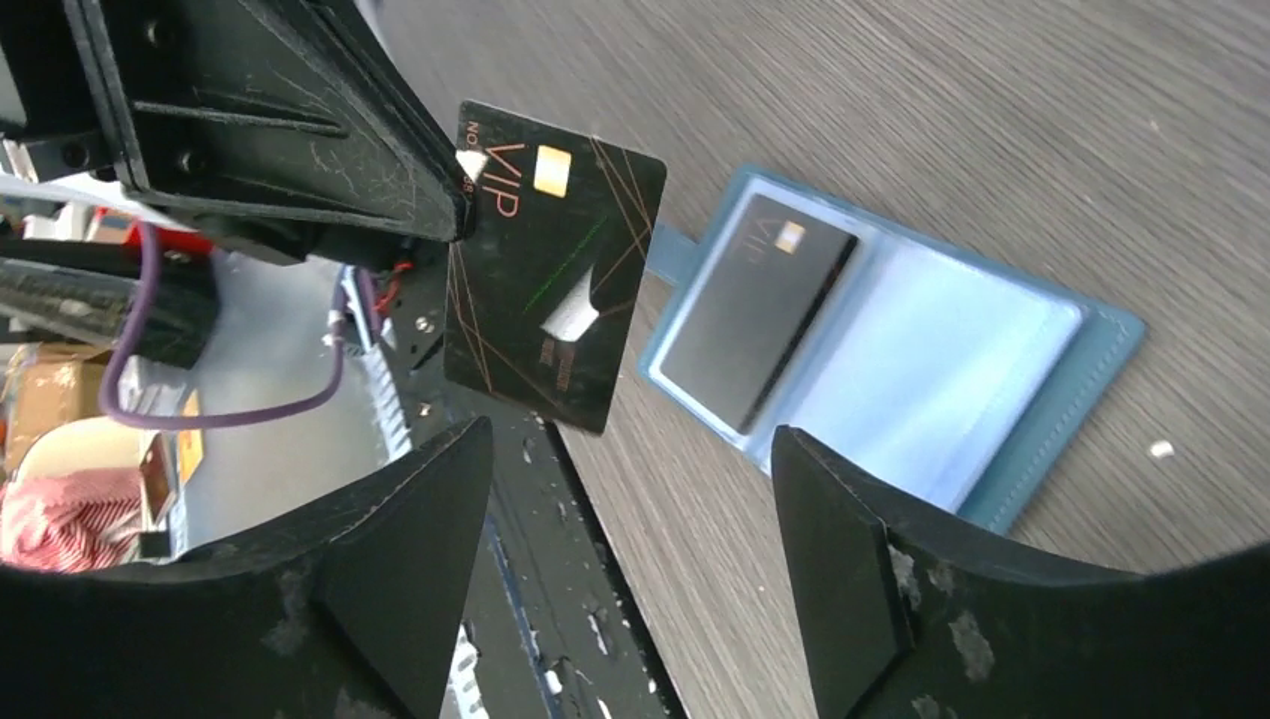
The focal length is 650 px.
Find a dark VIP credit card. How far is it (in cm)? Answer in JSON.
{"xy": [548, 261], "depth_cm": 16.6}
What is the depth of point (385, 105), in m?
0.15
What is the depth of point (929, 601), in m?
0.07
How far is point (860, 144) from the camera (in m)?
0.25
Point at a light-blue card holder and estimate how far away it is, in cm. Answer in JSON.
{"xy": [954, 366], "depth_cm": 20.2}
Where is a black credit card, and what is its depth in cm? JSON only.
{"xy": [773, 276], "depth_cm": 25.3}
